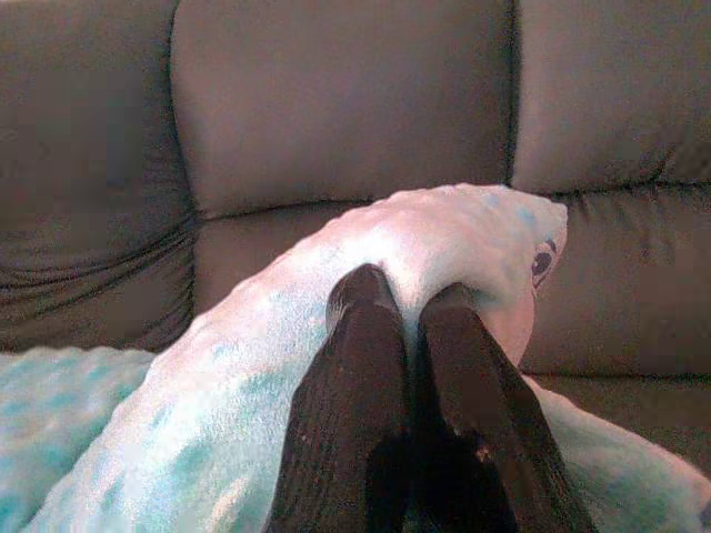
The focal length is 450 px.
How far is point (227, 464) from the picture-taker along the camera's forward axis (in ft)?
0.260

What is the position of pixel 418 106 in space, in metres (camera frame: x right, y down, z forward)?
(0.082, -0.220, 0.627)

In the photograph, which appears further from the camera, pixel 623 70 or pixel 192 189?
pixel 192 189

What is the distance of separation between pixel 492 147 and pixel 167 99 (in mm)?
510

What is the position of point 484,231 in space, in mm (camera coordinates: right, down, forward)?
(35, -9, 126)

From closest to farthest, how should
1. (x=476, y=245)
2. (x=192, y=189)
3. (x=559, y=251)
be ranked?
(x=476, y=245) < (x=559, y=251) < (x=192, y=189)

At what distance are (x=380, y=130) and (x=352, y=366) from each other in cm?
61.3

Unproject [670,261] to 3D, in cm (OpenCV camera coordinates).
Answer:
(42.2, -0.5, 61.3)

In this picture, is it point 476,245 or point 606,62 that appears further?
point 606,62

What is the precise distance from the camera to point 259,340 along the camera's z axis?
10.9 cm

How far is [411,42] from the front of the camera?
608 millimetres

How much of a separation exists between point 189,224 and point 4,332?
0.360 metres

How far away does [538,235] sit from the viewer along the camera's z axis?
0.554 ft

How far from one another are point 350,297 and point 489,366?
0.032 meters

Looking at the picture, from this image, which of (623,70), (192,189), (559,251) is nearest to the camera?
(559,251)

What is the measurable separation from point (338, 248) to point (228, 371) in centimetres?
4.6

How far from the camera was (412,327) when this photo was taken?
8.6cm

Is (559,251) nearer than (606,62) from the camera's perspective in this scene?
Yes

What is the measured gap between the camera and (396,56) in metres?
0.612

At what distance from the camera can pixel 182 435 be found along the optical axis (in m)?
0.088

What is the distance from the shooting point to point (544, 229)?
0.581ft

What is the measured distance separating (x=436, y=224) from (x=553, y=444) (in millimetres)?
64

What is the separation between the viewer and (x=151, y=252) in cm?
78.1
